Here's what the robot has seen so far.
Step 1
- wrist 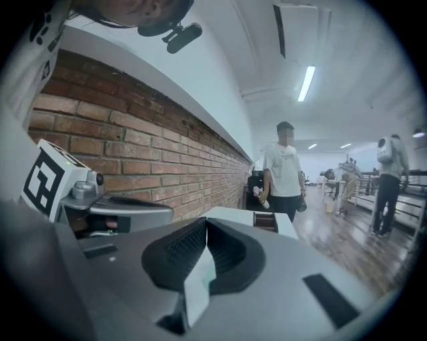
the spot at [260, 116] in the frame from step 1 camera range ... 285 centimetres
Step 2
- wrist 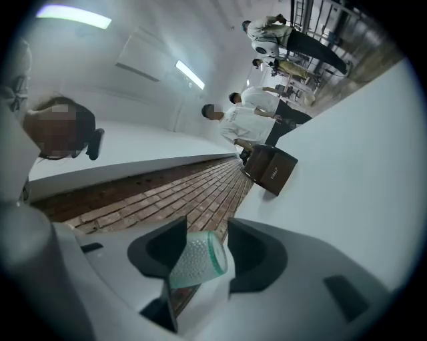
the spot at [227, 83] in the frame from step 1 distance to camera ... 95 centimetres
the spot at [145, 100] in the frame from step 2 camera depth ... 152 centimetres
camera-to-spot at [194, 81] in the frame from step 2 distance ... 200 centimetres
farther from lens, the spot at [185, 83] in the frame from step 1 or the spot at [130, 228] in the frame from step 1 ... the spot at [185, 83] in the frame from step 1
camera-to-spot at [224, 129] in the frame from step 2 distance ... 113 centimetres
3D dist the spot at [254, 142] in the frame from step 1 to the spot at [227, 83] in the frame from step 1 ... 263 centimetres
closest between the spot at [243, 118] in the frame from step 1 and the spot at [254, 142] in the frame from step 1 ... the spot at [243, 118] in the frame from step 1
